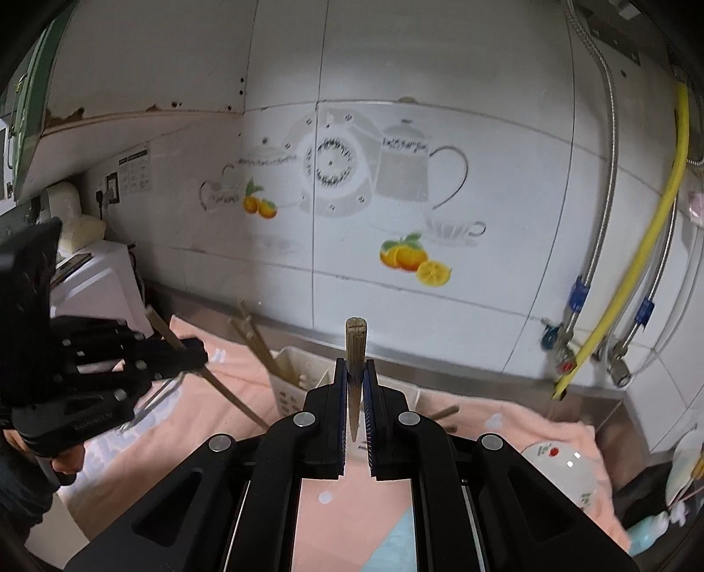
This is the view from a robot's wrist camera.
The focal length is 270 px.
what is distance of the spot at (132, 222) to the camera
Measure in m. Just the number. 0.504
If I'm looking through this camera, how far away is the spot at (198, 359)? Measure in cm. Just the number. 16.1
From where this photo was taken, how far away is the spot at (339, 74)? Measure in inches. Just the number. 10.0
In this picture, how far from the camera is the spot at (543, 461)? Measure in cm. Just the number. 31.5
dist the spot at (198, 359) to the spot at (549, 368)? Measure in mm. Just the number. 478
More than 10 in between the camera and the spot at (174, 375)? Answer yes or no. No.
